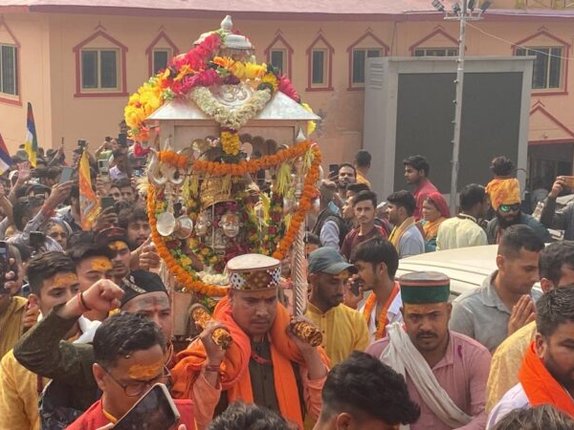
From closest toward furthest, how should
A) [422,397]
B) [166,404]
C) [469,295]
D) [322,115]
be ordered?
[166,404] → [422,397] → [469,295] → [322,115]

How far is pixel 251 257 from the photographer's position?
545 centimetres

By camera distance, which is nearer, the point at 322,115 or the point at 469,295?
the point at 469,295

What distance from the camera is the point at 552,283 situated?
529 centimetres

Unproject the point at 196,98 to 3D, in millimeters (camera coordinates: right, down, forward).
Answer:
(-636, -818, 7392)

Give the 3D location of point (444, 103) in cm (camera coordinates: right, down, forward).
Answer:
(365, -259, 2435)

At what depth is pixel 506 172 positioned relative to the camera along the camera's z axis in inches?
463

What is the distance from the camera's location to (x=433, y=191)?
1127 cm

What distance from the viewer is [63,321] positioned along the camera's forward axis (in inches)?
169

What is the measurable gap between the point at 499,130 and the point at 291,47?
542cm

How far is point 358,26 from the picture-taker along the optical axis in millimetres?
26167

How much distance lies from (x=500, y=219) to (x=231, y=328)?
495 cm

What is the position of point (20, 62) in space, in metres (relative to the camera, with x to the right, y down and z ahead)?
(-6.10, -3.50, 24.08)

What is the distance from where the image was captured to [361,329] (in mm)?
6120

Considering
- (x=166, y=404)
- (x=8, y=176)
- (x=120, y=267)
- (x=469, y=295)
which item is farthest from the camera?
(x=8, y=176)

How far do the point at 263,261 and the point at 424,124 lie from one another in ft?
63.5

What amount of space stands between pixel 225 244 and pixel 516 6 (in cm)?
2254

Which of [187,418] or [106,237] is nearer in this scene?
[187,418]

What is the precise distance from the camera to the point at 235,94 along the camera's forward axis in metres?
7.54

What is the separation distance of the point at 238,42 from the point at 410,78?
663 inches

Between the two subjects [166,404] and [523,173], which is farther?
[523,173]

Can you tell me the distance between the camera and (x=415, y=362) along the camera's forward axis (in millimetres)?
4772

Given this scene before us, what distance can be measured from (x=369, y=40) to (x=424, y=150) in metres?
3.69
